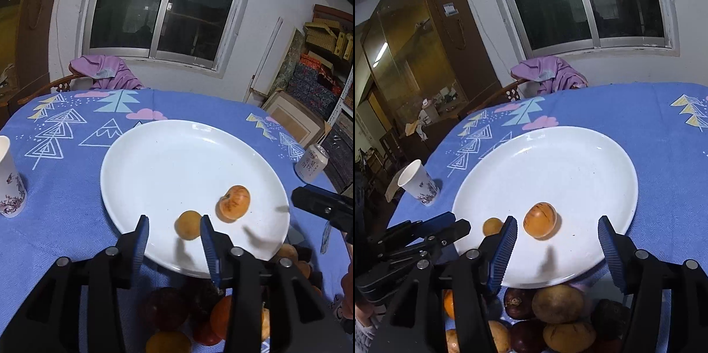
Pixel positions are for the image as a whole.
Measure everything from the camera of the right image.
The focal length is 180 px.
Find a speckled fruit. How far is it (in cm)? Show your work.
Location: (540, 220)
Endpoints: (529, 209), (553, 232)
Span in pixels = √((553 - 529)² + (232 - 209)²) = 33 px
Real span ≈ 3.6 cm
Distance = focal length · real span / span in pixels = 180 · 3.6 / 33 = 19.6 cm
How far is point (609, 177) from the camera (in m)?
0.234
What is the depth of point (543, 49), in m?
1.171
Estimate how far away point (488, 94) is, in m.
1.168
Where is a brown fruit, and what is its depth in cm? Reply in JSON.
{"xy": [492, 226], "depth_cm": 20.2}
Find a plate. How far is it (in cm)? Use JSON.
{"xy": [572, 162], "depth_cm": 27.8}
